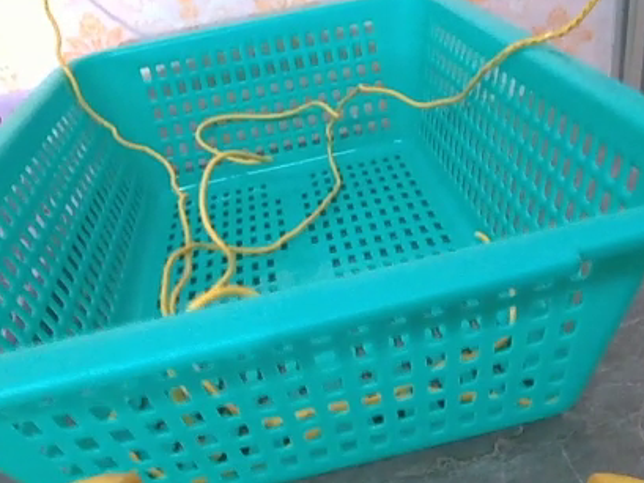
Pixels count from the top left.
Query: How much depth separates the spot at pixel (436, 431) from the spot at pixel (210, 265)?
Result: 6.3 inches
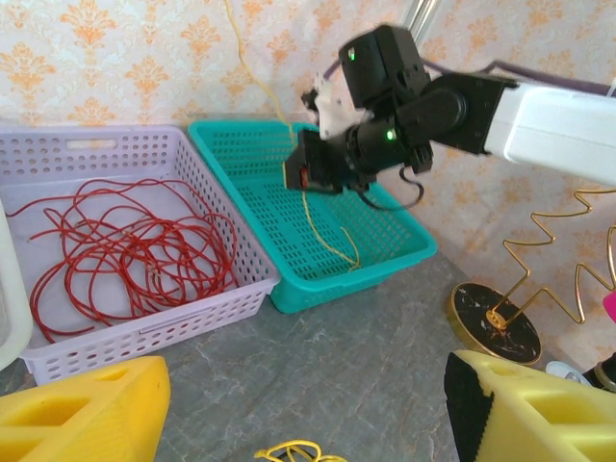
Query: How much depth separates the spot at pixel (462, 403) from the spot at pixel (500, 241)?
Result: 24.2 inches
